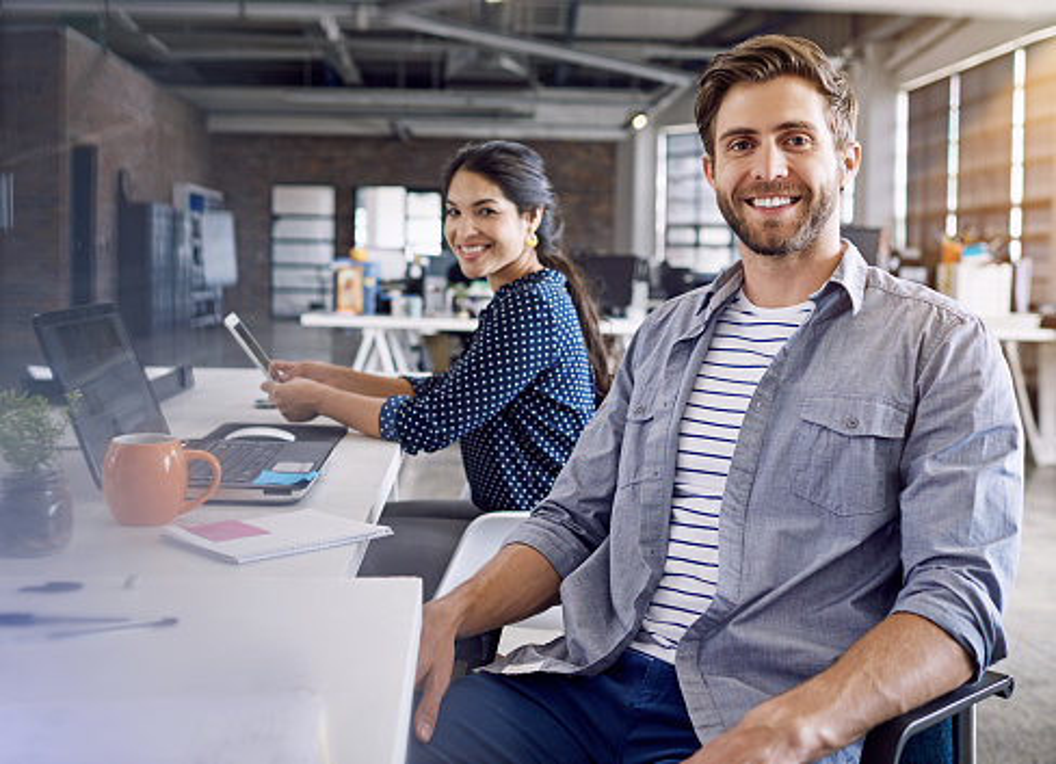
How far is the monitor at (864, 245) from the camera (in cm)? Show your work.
Edges: (840, 234), (882, 234)
True size ≈ 20.0 cm
Size in the image = 882 − 840 = 42 px
Focal length ≈ 1040 px
Depth = focal length × true size / size in the image = 1040 × 20.0 / 42 = 495.2 cm
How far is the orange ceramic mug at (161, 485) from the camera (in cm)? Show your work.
Edges: (101, 480), (221, 480)
True size ≈ 13.7 cm
Size in the image = 221 − 101 = 120 px
Depth = focal length × true size / size in the image = 1040 × 13.7 / 120 = 118.7 cm
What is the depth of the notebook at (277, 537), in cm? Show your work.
Edges: (189, 547), (385, 526)
True size ≈ 22.0 cm
Size in the image = √((385 − 189)² + (547 − 526)²) = 197 px
Depth = focal length × true size / size in the image = 1040 × 22.0 / 197 = 116.1 cm
